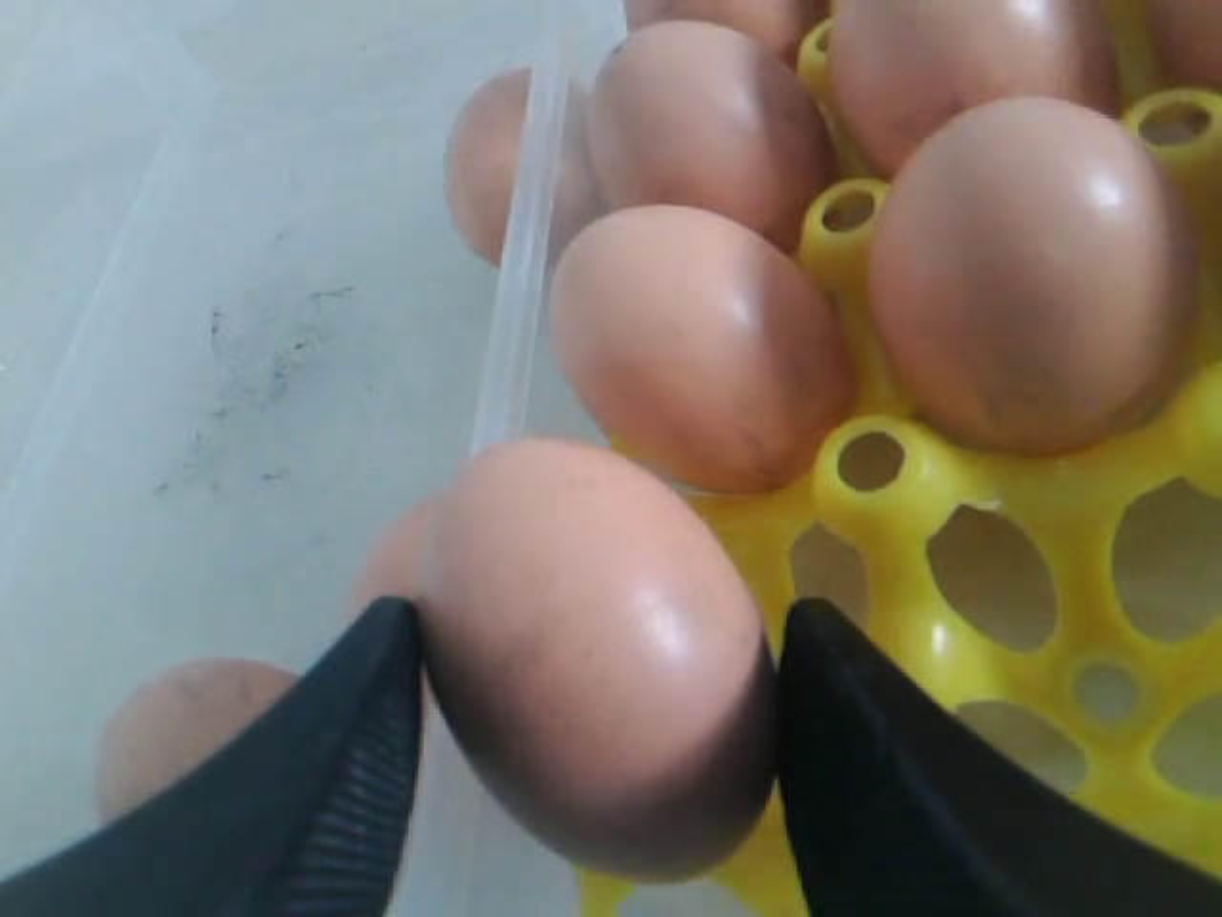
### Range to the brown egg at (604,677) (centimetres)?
Approximately 9.9 cm.

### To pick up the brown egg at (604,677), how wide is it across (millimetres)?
Just about 38 mm.

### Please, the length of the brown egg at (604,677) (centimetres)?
5.4 cm, roughly.

